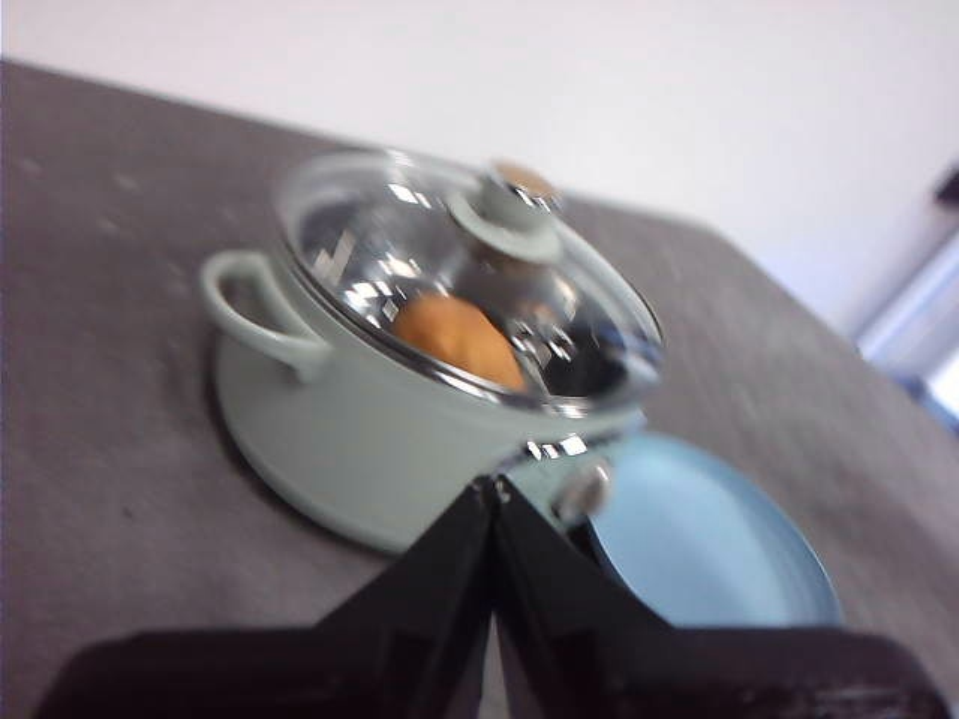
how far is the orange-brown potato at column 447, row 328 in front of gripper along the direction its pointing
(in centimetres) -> 25.9 centimetres
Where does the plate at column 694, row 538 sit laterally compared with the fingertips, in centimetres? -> Right 14.5 centimetres
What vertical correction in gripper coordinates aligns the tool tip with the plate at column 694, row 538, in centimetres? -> Down 21.7 centimetres
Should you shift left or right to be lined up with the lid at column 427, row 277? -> Left
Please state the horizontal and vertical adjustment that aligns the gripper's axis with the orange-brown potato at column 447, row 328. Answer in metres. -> Left 0.025 metres, down 0.048 metres
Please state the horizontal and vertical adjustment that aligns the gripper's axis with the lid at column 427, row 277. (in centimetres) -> Left 4.1 centimetres, down 3.3 centimetres
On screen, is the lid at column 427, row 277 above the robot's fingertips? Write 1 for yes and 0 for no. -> 1
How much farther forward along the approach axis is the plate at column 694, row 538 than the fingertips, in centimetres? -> 29.5 centimetres
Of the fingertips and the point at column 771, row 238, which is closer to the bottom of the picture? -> The fingertips
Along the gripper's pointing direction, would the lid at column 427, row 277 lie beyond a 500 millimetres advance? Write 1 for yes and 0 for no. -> 0
